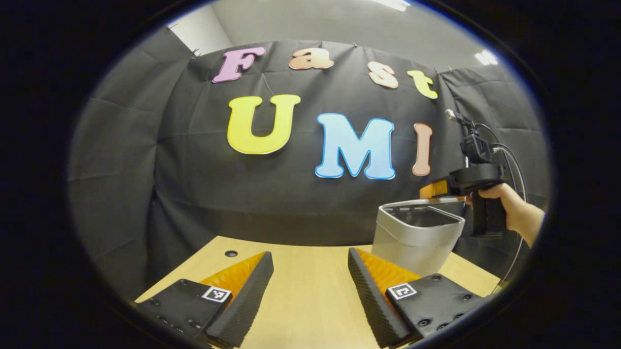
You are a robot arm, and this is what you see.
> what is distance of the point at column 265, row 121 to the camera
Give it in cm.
About 72.7cm.
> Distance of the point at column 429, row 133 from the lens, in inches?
About 32.6in.
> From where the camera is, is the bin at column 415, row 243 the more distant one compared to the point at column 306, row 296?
No.
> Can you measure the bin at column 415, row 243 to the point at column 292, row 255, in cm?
About 55.4cm.
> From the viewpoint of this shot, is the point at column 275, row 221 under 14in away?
No.
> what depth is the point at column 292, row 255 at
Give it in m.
About 0.647m.
